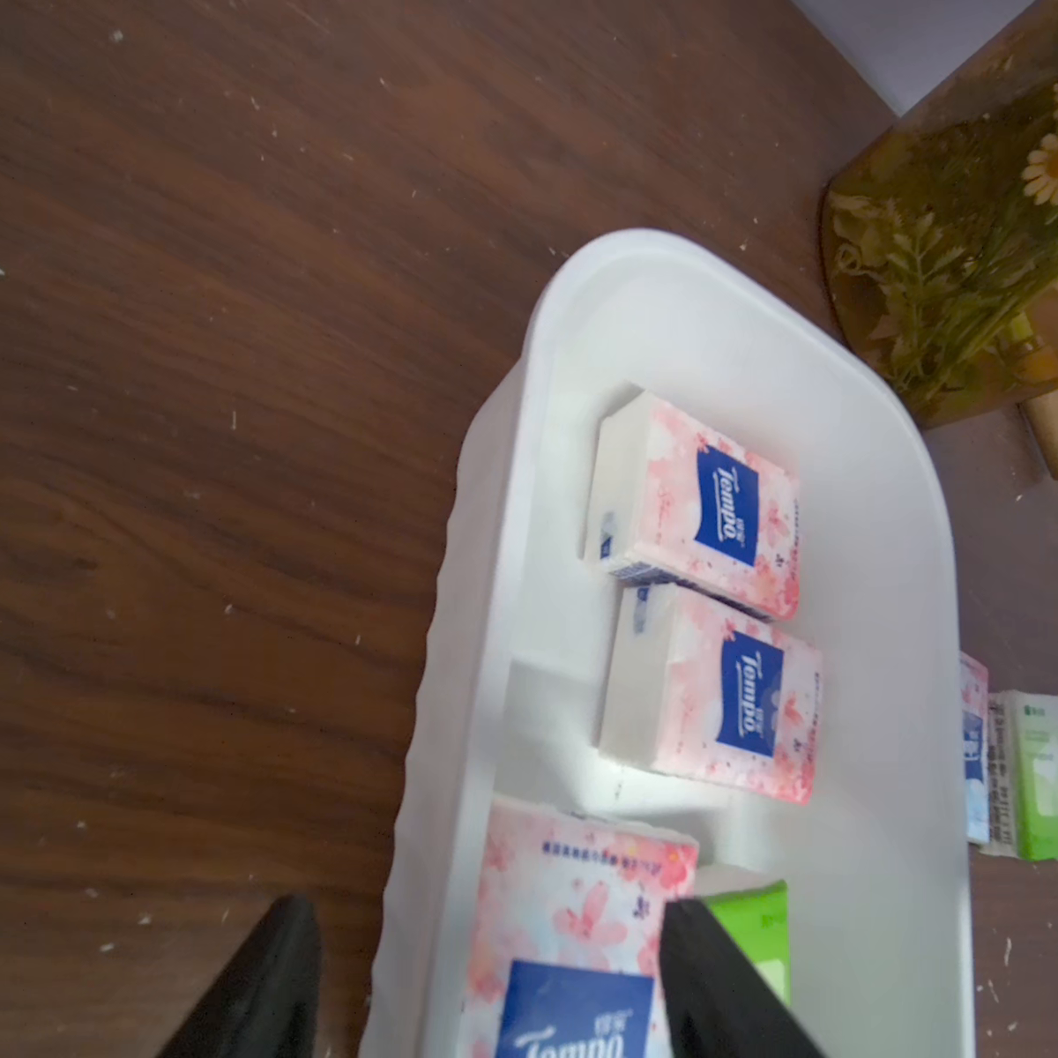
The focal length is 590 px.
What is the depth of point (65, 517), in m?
0.134
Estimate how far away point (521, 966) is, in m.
0.114
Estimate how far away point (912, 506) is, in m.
0.197
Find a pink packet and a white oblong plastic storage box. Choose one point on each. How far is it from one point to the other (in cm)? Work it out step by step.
Pink packet: at (711, 696), depth ≈ 18.1 cm
White oblong plastic storage box: at (653, 317), depth ≈ 17.0 cm
Offset across the image ≈ 10.6 cm
Depth offset = 18.1 - 17.0 = 1.1 cm
Distance = sqrt(offset across the image^2 + depth offset^2) = sqrt(10.6^2 + 1.1^2) = 10.7 cm
